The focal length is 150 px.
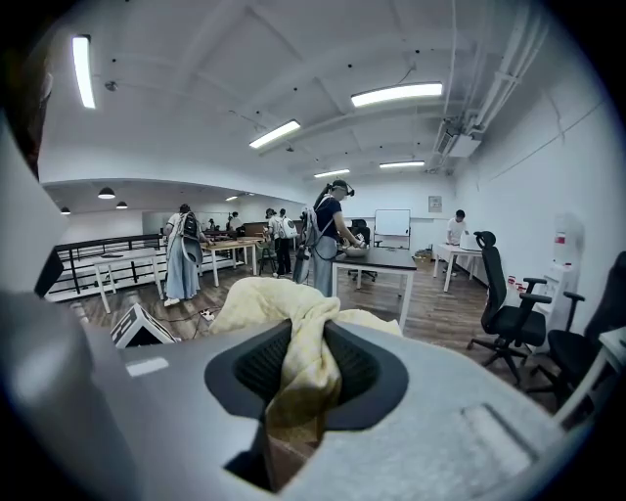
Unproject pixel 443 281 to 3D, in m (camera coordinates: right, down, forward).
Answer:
(2.614, 0.663, 2.316)

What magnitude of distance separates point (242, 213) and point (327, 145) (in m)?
4.113

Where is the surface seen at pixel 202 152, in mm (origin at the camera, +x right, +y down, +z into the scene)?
(-2497, -2203, 2585)

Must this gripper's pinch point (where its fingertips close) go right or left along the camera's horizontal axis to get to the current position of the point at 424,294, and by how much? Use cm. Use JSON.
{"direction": "right", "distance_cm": 180.3}

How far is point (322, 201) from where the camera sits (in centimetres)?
149.9

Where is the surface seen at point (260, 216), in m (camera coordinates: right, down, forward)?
(-2.057, -1.260, 5.722)

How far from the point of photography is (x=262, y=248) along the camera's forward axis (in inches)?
117.22

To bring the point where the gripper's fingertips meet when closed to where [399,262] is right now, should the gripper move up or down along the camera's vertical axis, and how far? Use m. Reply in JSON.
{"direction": "down", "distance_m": 0.082}

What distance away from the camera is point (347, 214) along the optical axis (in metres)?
5.137

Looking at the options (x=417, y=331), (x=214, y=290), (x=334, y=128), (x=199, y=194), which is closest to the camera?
(x=417, y=331)

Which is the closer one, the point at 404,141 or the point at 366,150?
the point at 404,141

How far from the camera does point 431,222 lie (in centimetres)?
380.2

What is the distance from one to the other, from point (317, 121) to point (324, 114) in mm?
240

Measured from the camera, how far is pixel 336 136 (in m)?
3.041

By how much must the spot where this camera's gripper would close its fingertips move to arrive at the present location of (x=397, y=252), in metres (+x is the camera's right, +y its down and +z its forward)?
(1.073, 0.010, 1.573)

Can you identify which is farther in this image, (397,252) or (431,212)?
(431,212)

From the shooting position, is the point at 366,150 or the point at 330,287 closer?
the point at 330,287

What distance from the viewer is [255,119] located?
93.73 inches

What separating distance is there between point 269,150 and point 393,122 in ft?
10.234

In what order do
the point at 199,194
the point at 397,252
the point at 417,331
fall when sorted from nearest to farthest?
the point at 417,331
the point at 397,252
the point at 199,194

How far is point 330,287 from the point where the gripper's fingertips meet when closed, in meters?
1.451

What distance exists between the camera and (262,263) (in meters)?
3.092

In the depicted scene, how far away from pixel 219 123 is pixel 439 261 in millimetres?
6736

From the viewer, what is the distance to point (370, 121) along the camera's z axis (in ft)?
7.241

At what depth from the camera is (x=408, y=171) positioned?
3950mm

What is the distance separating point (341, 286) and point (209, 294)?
7.179ft

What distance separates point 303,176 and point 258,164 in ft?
6.495
